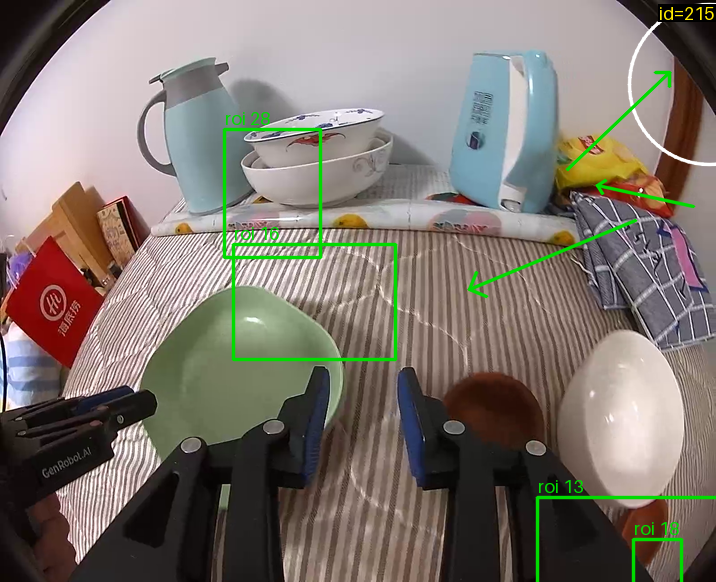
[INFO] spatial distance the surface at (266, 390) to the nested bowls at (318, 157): 22.8 centimeters
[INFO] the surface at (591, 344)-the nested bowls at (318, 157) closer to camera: the surface at (591, 344)
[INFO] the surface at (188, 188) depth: 32.6 centimeters
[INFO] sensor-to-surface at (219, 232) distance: 32.5 centimeters
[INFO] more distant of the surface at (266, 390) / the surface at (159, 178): the surface at (159, 178)
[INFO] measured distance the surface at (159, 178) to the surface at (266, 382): 59.0 centimeters
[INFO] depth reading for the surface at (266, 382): 18.3 centimeters
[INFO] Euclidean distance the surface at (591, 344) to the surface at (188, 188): 53.5 centimeters
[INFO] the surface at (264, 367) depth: 19.0 centimeters
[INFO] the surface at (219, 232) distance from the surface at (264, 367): 23.1 centimeters
